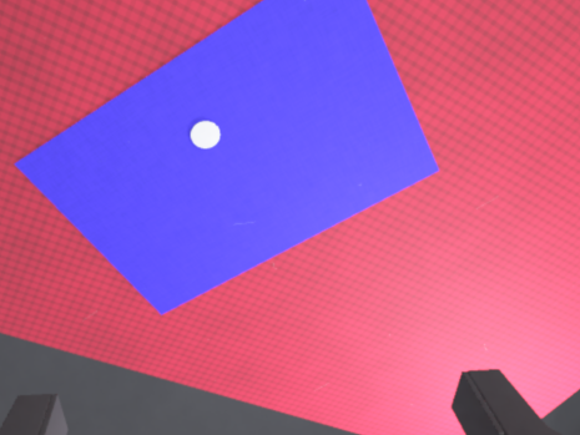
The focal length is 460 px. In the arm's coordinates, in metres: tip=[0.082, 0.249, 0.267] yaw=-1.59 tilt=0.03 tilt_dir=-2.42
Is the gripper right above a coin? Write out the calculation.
Coin: pixel (205, 133)
Spot straight below the gripper: (212, 73)
Offset right in the picture ≈ -0.008 m
Offset up in the picture ≈ -0.051 m
Picture right, in the arm's axes = (cos(yaw), sin(yaw)) = (cos(-1.59), sin(-1.59)) = (-0.019, -1.000)
Picture up, in the arm's axes = (-sin(yaw), cos(yaw)) = (1.000, -0.019)
Move = offset right × picture right + offset up × picture up = -0.008 × (-0.019, -1.000) + (-0.051) × (1.000, -0.019) = (-0.051, 0.009) m
New position = tip + move = (0.082, 0.249) + (-0.051, 0.009) = (0.031, 0.258) m
Distance to move = √((-0.051)² + 0.009²) = 0.052 m
Lined up (within 0.02 m)? 0.052 ≥ 0.02, so no
